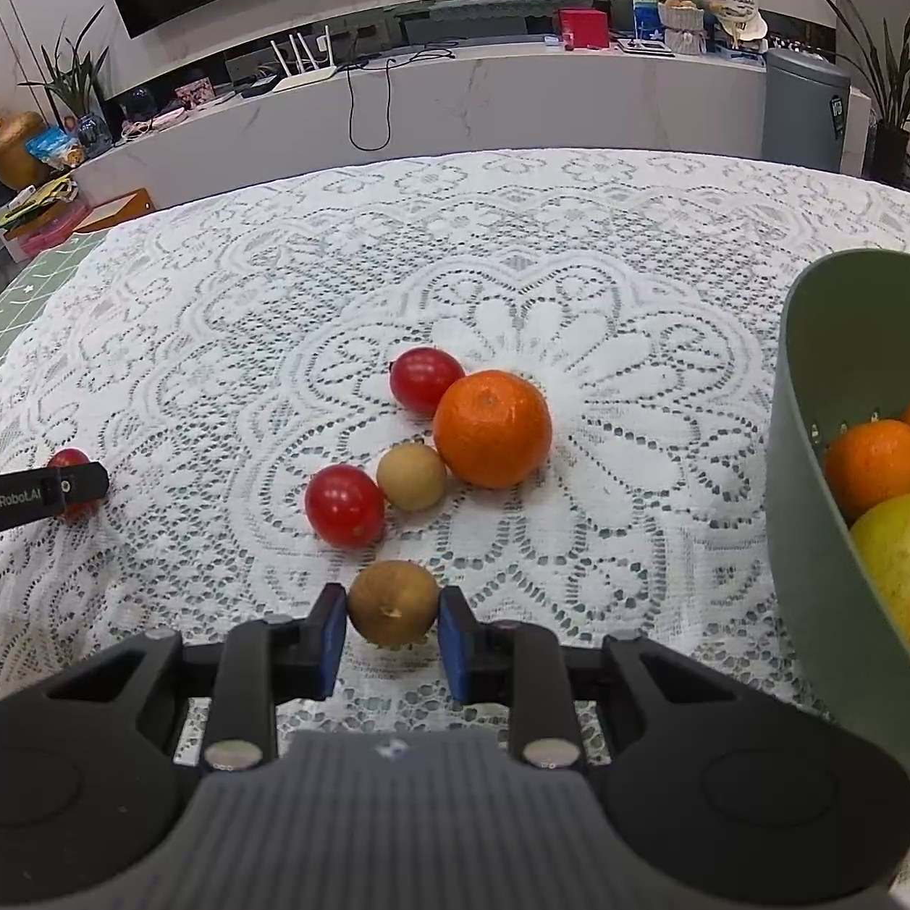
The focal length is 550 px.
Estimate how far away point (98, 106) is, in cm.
156.7
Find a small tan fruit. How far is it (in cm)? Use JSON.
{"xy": [410, 477], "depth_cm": 19.4}
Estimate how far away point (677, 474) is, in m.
0.19
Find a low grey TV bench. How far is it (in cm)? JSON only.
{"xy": [474, 99], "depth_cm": 129.0}
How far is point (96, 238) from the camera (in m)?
0.55
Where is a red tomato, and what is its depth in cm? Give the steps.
Pixel: (344, 506)
Edges: (345, 464), (345, 550)
Span in the image = 550 - 464 = 86 px
True span ≈ 3.1 cm
Distance from the camera = focal length × true span / span in the image = 550 × 3.1 / 86 = 19.8 cm
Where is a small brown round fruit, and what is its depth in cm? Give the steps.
Pixel: (393, 611)
Edges: (387, 648), (396, 560)
Span in the image = √((396 - 387)² + (648 - 560)²) = 88 px
True span ≈ 2.3 cm
Distance from the camera = focal length × true span / span in the image = 550 × 2.3 / 88 = 14.4 cm
